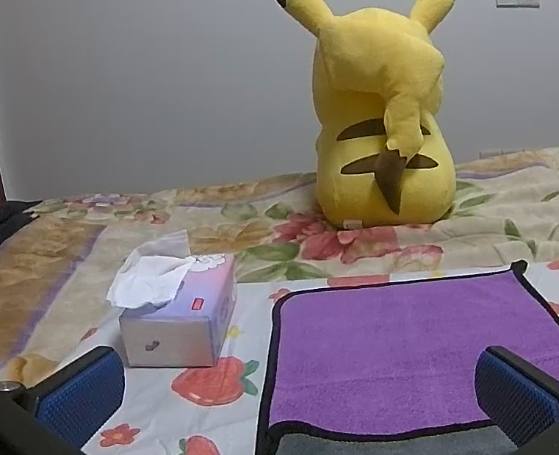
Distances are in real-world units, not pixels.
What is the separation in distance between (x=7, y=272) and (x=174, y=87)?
1.205m

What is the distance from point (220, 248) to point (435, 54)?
0.453 m

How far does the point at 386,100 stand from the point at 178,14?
3.881 ft

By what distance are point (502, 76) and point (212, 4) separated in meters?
1.027

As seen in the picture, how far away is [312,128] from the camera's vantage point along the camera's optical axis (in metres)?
1.838

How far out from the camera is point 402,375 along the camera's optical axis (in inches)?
17.82

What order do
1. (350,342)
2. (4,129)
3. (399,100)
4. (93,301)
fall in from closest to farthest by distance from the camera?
(350,342) → (93,301) → (399,100) → (4,129)

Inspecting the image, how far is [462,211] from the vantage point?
90.5 cm

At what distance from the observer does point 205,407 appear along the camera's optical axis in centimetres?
44.0

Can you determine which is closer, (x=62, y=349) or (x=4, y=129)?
(x=62, y=349)

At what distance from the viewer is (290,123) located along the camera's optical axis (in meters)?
1.838

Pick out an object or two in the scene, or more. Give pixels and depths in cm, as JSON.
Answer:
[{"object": "tissue box", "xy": [181, 312], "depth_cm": 49.2}, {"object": "purple towel", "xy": [393, 348], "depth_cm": 49.8}, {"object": "yellow plush toy", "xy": [383, 127], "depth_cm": 83.3}]

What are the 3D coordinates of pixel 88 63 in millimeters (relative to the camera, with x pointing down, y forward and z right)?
(-576, 1792, -679)

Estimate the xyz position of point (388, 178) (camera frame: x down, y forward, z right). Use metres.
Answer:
(-0.073, 0.807, 0.162)

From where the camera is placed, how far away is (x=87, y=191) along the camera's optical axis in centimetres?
194.8

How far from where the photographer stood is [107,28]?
1747 mm

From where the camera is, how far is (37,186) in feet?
6.394

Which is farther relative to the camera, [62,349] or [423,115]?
[423,115]
